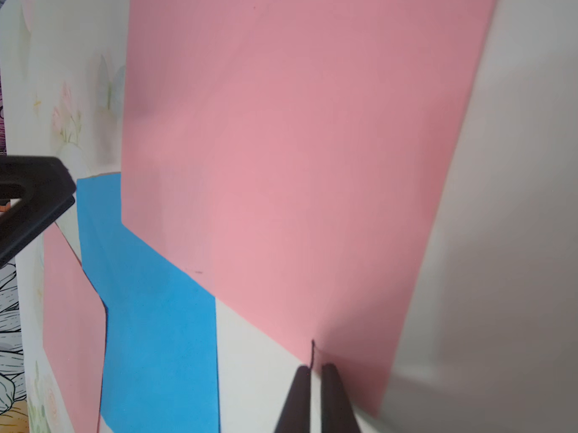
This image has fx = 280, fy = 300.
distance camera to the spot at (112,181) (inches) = 8
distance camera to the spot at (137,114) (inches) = 7
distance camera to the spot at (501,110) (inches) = 2
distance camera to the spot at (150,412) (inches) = 8
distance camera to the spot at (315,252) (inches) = 4
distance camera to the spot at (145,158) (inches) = 7
